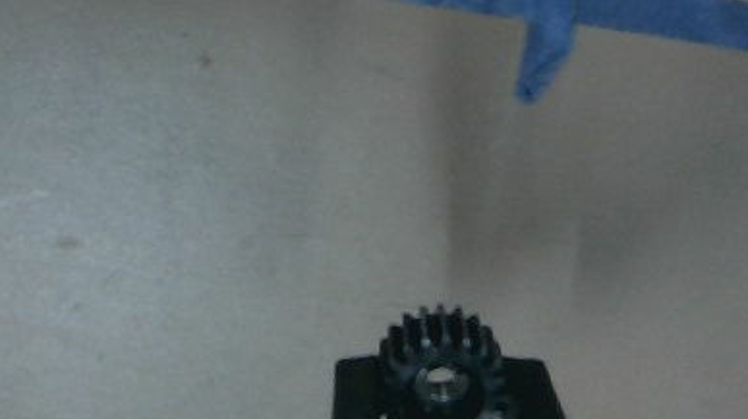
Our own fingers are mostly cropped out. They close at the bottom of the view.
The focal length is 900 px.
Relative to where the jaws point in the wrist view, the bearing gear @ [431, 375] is 0.8 centimetres up.
